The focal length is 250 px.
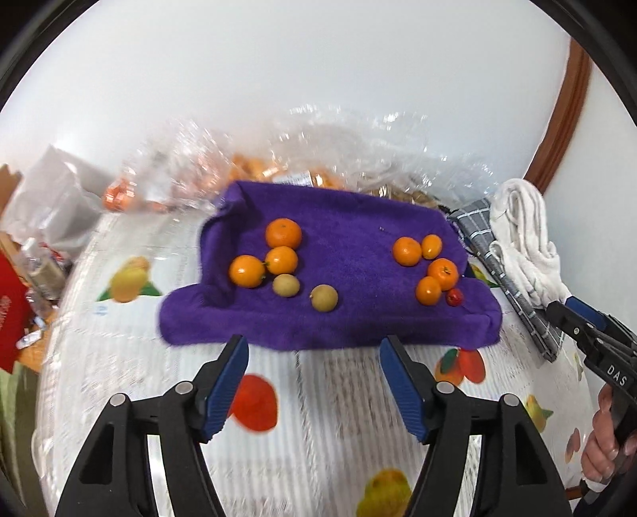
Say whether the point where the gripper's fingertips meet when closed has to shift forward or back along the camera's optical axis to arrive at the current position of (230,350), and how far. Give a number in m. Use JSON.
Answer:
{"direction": "back", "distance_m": 0.035}

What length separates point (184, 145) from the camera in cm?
27.2

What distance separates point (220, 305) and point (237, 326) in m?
0.030

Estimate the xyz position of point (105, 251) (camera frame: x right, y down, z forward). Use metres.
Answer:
(-0.282, -0.033, 0.239)

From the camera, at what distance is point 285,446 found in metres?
0.163

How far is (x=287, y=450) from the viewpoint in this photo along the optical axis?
161 millimetres

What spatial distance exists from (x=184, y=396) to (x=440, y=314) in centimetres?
28.1

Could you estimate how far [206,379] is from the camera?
76 mm

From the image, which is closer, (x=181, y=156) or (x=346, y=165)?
(x=181, y=156)

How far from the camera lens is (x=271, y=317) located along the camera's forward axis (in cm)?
19.5

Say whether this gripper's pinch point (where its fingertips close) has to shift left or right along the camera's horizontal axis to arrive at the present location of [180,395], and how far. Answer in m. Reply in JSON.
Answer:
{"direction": "left", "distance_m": 0.045}

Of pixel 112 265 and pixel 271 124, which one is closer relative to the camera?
pixel 112 265

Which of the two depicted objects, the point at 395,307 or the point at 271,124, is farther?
the point at 271,124

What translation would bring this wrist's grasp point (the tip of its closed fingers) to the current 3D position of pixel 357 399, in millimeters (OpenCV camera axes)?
(39, 76, 68)

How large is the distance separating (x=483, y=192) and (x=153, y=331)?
1.650ft

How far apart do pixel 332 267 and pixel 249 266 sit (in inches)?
3.89

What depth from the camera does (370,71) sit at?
0.961 feet

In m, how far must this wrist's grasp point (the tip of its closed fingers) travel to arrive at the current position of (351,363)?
0.108

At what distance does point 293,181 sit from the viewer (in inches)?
13.17

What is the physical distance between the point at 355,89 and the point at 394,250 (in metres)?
0.283

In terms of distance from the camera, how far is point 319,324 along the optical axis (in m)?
0.201

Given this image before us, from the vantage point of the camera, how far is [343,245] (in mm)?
311

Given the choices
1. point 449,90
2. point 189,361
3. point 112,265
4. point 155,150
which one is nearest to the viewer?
point 189,361

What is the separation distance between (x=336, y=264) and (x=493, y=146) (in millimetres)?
503

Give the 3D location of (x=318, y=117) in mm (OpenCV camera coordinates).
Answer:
(6, -249, 327)

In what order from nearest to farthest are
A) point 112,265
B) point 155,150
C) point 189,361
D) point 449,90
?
point 189,361 < point 112,265 < point 155,150 < point 449,90

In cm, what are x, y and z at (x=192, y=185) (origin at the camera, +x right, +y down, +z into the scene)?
(-16.4, -12.2, 28.4)
